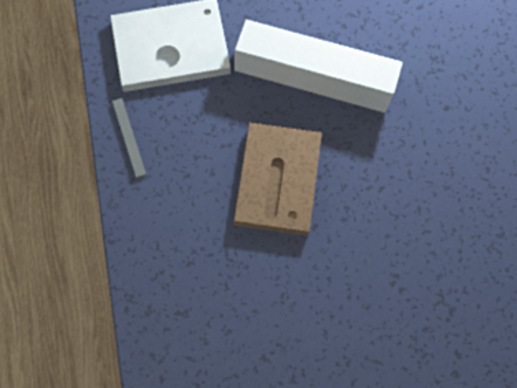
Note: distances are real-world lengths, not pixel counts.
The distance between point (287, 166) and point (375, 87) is 10.2cm.
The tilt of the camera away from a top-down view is 19 degrees.
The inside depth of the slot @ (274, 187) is 0.5cm.
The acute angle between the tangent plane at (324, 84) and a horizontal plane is 90 degrees.
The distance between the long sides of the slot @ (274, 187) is 1.1cm.
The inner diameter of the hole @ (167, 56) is 2.4cm.
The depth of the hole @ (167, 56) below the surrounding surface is 1.0cm.
